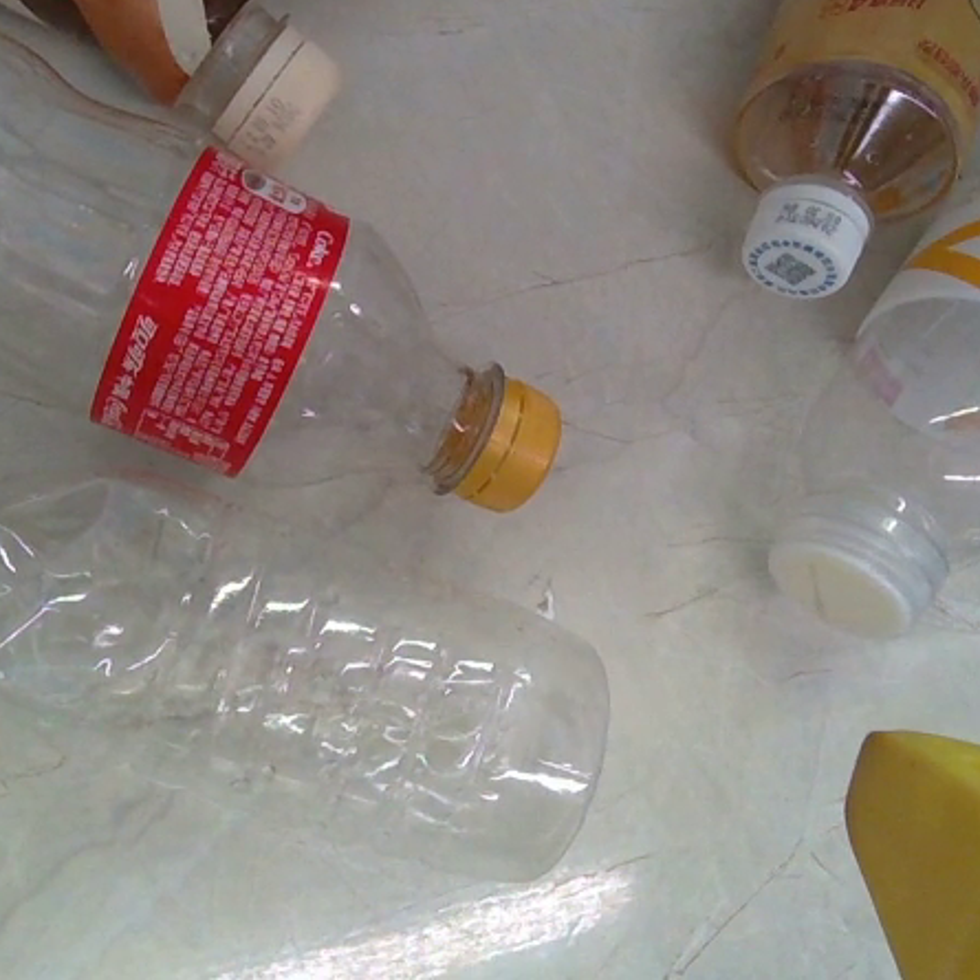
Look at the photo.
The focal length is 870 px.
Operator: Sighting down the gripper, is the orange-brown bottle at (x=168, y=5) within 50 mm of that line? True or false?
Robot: false
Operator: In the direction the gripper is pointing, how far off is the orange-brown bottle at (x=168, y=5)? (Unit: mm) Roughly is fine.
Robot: 141 mm
